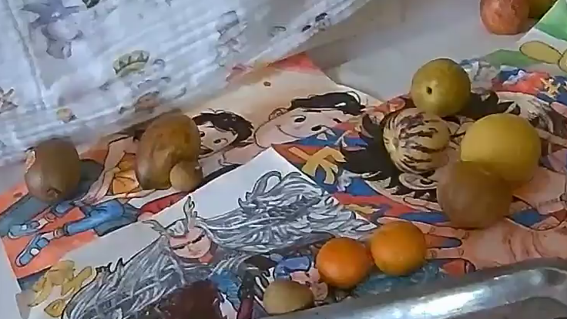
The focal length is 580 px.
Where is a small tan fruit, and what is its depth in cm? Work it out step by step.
Location: (288, 297)
Endpoints: (262, 299), (313, 294)
Apparent size = √((313 - 262)² + (299 - 294)²) = 51 px
Actual size ≈ 3.2 cm
Distance = focal length · actual size / apparent size = 580 · 3.2 / 51 = 36.4 cm
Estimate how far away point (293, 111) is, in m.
0.58
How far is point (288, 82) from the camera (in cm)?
61.6
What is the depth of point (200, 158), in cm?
52.5
